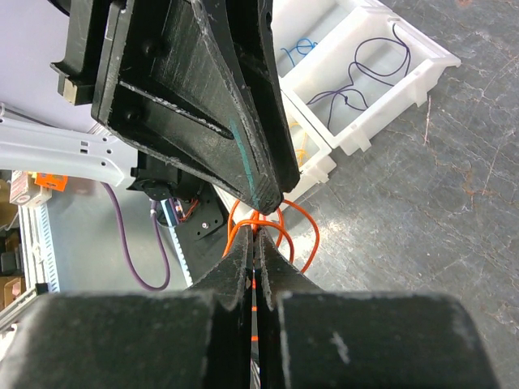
(1) From where this photo was taken, how far away is the white plastic compartment tray at [321, 72], in mm? Tell me briefly.
Solution: Depth: 432 mm.
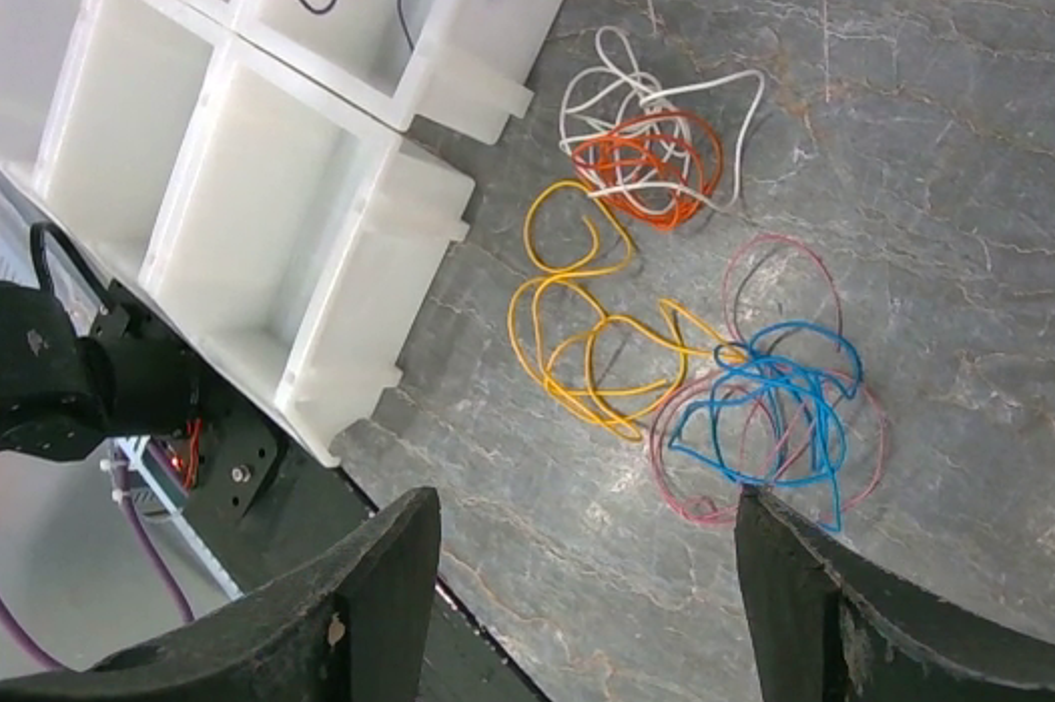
(2) From where this photo was taken, how far away is the white plastic compartment tray at [307, 229], in mm? Tell me briefly.
Solution: Depth: 461 mm.
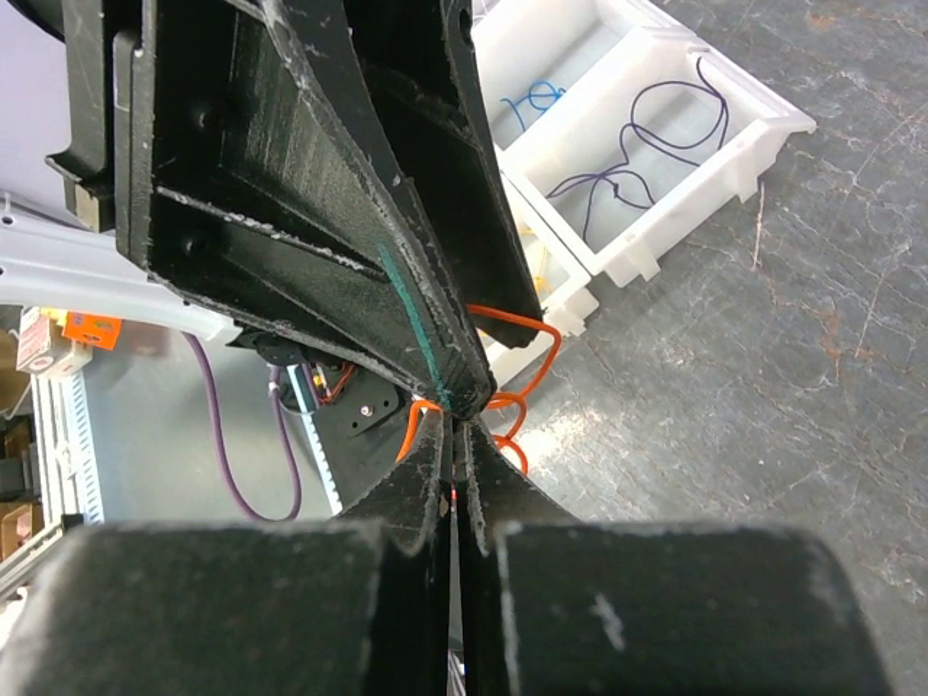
(3) From where this photo was taken, how far away is the white plastic compartment tray at [574, 141], in mm? Tell me briefly.
Solution: Depth: 441 mm.
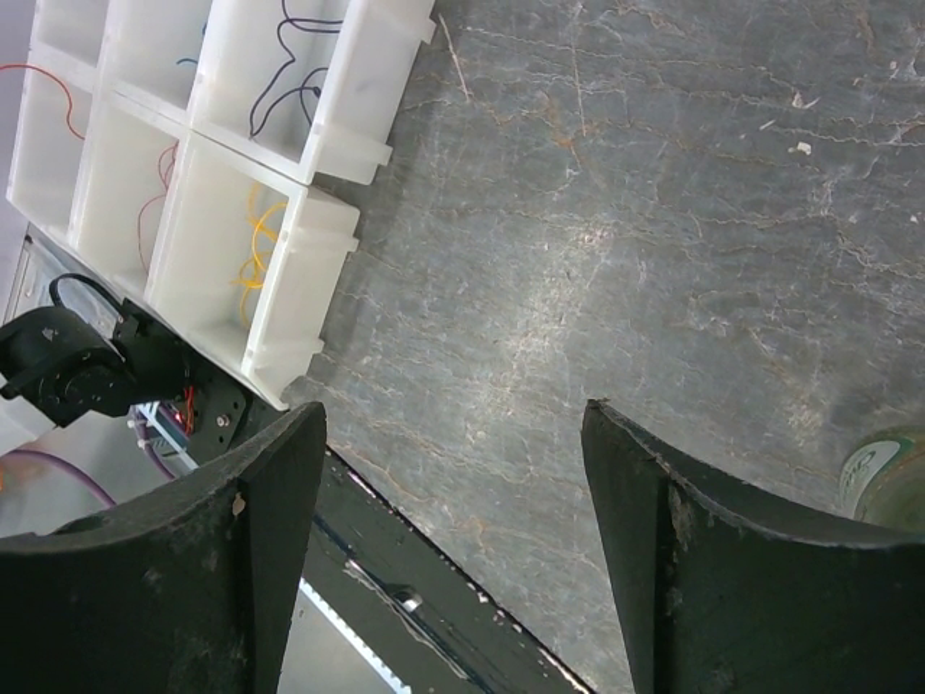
(4) From where this photo was taken, how far away is the white plastic compartment tray at [204, 239], in mm? Tell me briefly.
Solution: Depth: 449 mm.
